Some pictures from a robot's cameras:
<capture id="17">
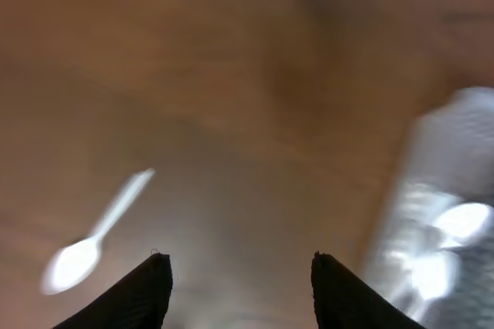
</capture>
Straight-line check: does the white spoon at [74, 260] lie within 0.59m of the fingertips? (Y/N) Y
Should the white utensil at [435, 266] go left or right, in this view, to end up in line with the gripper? left
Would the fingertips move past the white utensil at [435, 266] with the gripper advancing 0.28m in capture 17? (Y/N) Y
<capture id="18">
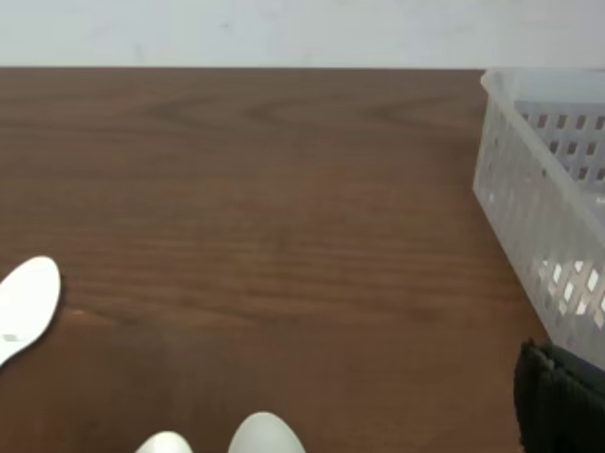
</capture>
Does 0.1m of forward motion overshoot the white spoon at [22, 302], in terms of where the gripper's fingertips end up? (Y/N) N
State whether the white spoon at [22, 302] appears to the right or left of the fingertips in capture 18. left
